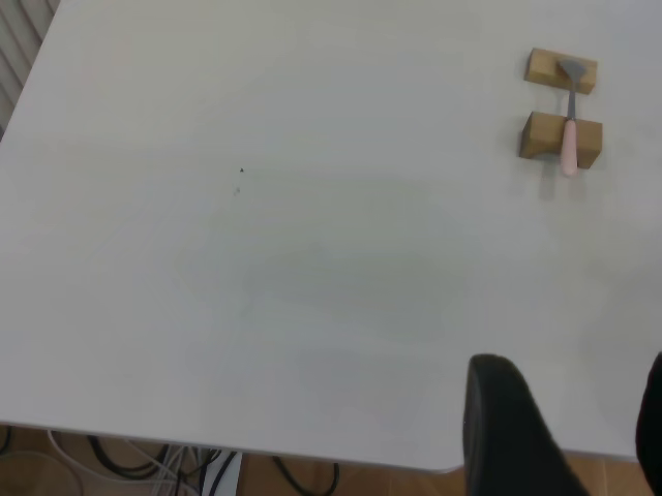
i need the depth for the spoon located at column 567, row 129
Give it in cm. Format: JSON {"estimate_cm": 53.4}
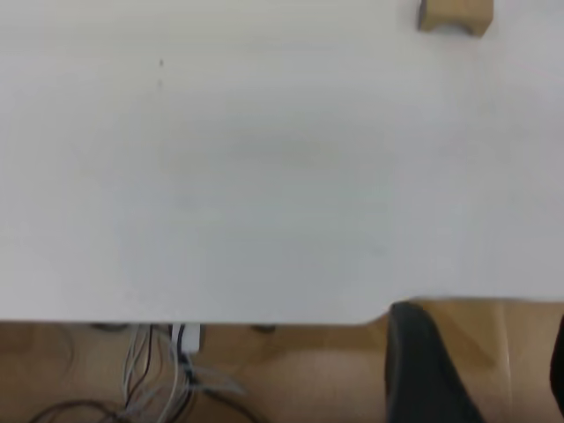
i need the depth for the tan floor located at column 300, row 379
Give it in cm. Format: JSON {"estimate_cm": 122.4}
